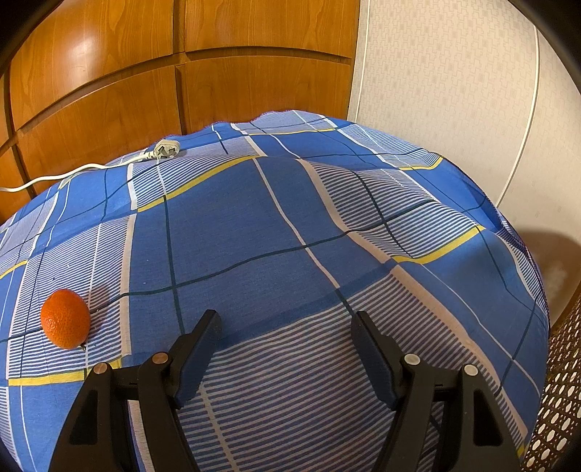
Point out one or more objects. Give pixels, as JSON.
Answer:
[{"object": "loose orange", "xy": [65, 318]}]

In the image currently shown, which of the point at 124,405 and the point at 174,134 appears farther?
the point at 174,134

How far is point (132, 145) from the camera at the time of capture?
0.312 m

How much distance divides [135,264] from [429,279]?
210 millimetres

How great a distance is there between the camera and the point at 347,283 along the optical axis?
0.138 m

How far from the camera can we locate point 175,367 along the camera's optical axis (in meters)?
0.066

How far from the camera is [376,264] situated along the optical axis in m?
0.146

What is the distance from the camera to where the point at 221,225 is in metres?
0.172

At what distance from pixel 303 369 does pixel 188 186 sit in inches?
7.38

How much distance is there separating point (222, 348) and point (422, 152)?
1.397 feet

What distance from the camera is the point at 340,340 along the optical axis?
11.3cm

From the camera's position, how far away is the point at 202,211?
7.17 inches

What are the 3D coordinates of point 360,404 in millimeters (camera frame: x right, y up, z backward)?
(36, -74, -87)

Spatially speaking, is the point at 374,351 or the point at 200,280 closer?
the point at 374,351

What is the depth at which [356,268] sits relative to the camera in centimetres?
14.6

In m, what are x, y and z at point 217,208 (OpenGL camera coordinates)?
(-0.059, 0.039, -0.184)

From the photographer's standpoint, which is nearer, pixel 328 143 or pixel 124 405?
pixel 124 405

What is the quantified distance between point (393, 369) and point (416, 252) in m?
0.128
